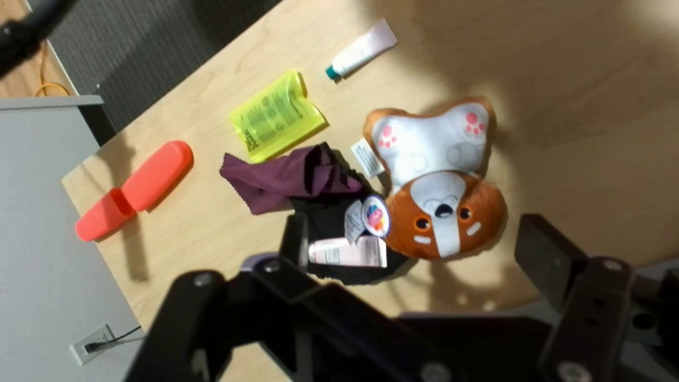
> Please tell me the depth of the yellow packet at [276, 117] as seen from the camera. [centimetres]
Around 38.3 cm.
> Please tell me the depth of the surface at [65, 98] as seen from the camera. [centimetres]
Around 129.6 cm.
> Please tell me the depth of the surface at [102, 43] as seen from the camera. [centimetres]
Around 135.2 cm.
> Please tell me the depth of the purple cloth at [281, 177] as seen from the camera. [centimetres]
Around 35.1 cm.
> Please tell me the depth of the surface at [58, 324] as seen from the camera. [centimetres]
Around 105.4 cm.
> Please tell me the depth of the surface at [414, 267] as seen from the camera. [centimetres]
Around 38.9 cm.
